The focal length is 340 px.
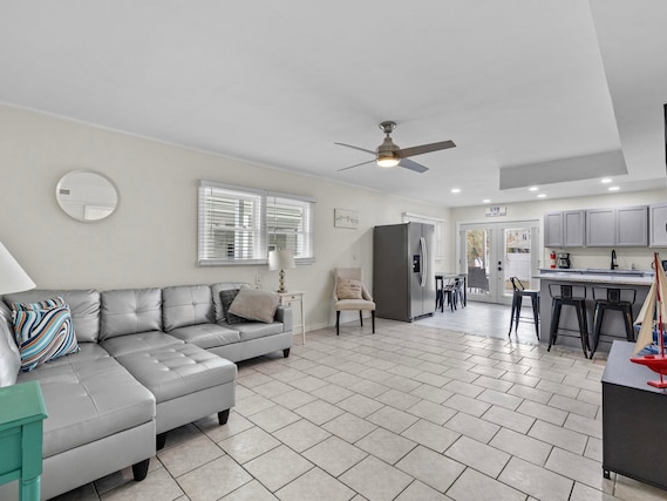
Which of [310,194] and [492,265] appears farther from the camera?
[492,265]

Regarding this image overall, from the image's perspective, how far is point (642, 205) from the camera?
625cm

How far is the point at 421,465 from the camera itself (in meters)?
2.08

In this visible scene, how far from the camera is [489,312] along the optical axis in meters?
7.17

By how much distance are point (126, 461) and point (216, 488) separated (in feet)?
1.67

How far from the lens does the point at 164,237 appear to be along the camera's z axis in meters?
3.88

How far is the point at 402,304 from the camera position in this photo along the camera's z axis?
6248mm

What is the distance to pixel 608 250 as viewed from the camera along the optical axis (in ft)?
22.2

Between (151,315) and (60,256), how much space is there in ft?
3.18

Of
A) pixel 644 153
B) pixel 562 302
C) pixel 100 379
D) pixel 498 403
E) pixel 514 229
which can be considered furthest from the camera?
pixel 514 229

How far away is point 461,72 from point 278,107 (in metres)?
1.49

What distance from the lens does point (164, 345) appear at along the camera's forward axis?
2948mm

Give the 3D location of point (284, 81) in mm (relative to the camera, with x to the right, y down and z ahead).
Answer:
(-362, -1241, 2505)

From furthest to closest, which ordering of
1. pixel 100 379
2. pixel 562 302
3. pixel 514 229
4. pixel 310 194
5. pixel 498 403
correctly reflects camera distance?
pixel 514 229 > pixel 310 194 > pixel 562 302 > pixel 498 403 > pixel 100 379

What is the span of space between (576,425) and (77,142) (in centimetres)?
492

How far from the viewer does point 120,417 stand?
1.83 meters

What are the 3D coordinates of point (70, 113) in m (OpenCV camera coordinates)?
(-2.39, -1.25, 3.10)

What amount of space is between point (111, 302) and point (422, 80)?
3.35 meters

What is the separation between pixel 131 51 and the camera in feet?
7.06

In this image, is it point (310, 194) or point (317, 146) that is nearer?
point (317, 146)

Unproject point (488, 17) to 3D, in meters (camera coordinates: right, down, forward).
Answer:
(0.81, -1.23, 1.79)

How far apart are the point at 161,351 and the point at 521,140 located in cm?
415

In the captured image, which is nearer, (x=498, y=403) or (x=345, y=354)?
(x=498, y=403)
